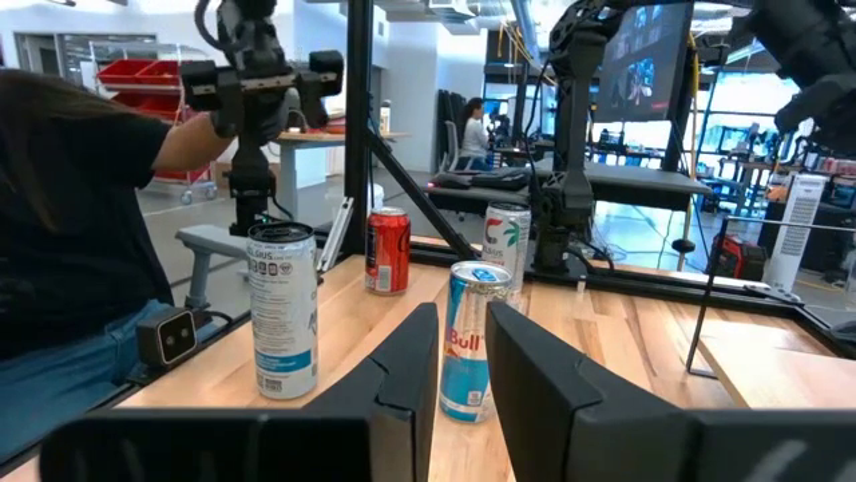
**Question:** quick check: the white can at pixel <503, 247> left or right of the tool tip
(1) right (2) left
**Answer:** (1) right

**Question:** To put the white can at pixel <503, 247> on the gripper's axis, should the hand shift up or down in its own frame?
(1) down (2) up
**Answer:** (1) down

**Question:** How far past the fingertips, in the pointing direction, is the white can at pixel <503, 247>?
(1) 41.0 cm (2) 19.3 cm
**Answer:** (1) 41.0 cm

